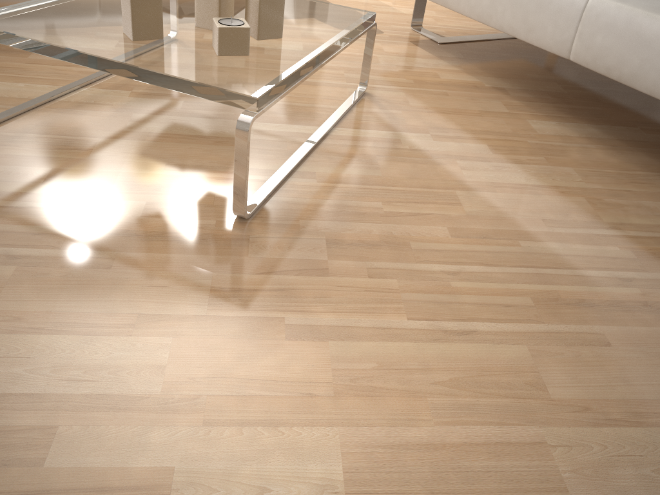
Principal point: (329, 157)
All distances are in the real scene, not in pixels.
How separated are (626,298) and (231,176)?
2.63 feet

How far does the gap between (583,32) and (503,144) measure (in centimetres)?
38

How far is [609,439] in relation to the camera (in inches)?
29.5

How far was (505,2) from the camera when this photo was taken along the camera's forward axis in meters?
1.75

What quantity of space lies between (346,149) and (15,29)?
760 millimetres

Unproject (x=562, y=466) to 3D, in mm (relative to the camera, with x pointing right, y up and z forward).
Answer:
(293, -389, 710)

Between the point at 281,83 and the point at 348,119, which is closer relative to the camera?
the point at 281,83

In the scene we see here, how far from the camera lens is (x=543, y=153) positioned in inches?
58.8

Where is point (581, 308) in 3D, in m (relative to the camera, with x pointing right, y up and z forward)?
(0.43, -0.26, 0.97)

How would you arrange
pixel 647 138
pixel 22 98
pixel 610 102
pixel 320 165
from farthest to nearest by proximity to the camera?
1. pixel 610 102
2. pixel 647 138
3. pixel 22 98
4. pixel 320 165

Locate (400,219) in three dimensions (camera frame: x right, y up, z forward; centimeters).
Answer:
(14, -13, 115)

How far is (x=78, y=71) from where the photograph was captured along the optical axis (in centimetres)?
162

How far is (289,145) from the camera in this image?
54.1 inches

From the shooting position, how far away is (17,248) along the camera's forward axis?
3.11 ft

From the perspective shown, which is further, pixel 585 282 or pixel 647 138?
pixel 647 138

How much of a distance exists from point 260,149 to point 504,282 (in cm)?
63

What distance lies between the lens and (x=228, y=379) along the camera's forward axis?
77 centimetres

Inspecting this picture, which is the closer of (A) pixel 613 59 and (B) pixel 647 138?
(A) pixel 613 59

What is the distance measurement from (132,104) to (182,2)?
0.97ft

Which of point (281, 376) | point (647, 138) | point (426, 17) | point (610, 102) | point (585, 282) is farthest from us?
point (426, 17)

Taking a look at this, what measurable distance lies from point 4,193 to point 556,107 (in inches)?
60.6

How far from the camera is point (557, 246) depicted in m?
1.13

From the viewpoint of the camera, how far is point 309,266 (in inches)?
39.0
